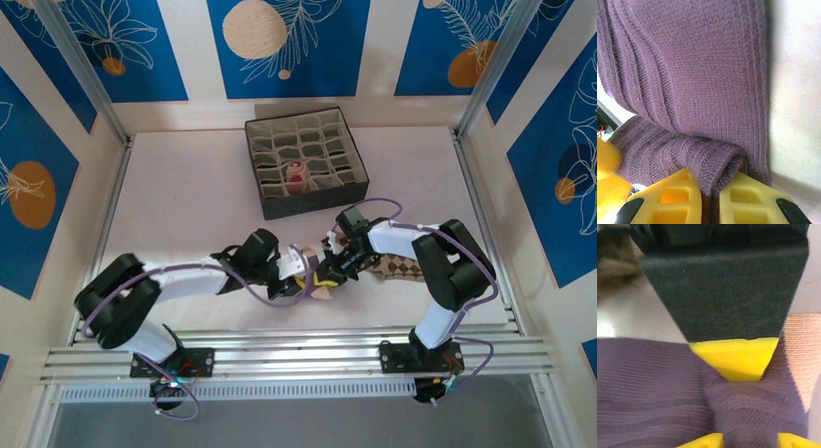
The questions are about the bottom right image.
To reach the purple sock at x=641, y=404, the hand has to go left.
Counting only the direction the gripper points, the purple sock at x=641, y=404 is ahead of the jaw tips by 0.045 m.
